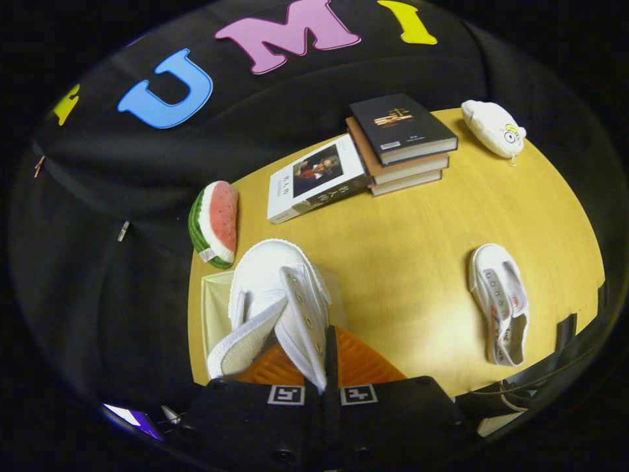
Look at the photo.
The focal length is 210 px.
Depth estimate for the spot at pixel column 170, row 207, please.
Around 772 mm.
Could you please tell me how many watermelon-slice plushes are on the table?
There is one watermelon-slice plush on the table.
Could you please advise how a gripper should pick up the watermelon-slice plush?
Squeeze it gently around the middle.
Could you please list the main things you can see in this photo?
There are books, white shoes, a watermelon-slice plush, a white plush toy and a wooden table, with colourful letters on a dark backdrop.
